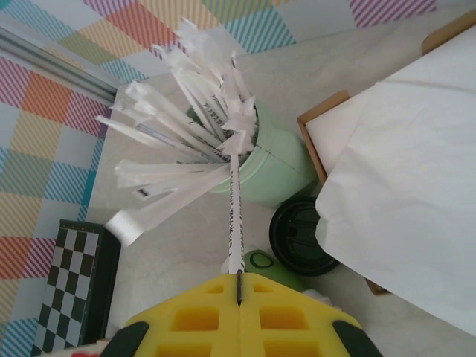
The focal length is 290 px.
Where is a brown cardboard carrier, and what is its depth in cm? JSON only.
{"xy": [463, 22], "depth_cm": 28.0}
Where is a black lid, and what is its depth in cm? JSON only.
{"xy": [296, 249], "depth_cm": 35.4}
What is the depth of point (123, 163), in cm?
25.3
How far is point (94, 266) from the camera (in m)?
0.535
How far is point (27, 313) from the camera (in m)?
0.628
